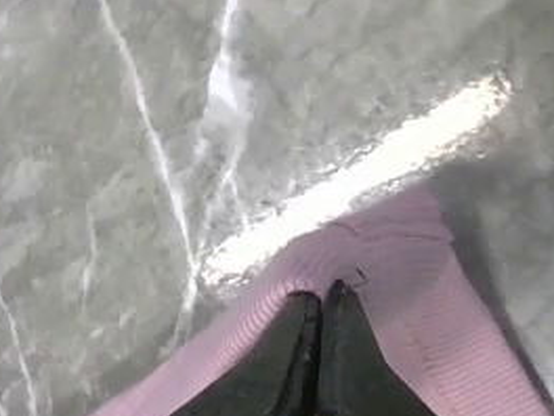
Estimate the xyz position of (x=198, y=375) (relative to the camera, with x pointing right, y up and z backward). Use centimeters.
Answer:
(-2.2, -4.8, -24.0)

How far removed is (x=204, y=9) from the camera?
21.3 cm

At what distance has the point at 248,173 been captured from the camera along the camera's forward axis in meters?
0.217

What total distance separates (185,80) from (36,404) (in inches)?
4.86

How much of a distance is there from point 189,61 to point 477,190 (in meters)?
0.083

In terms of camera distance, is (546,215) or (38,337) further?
(38,337)

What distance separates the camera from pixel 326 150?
0.205 m

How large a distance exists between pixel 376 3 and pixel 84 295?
126 millimetres

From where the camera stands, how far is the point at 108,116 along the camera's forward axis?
235mm

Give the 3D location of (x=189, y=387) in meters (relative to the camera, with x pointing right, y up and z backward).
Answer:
(-0.025, -0.052, -0.242)

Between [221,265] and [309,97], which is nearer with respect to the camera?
[309,97]

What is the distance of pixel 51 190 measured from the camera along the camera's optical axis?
9.90 inches

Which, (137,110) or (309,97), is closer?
(309,97)

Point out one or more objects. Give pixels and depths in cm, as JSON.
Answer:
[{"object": "narrow pink shoulder strap", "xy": [433, 339], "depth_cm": 20.1}]

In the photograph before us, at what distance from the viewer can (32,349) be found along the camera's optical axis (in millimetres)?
270

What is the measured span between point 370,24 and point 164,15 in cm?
5.8

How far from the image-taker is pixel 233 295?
8.98 inches

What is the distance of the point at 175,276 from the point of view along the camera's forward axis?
0.776ft
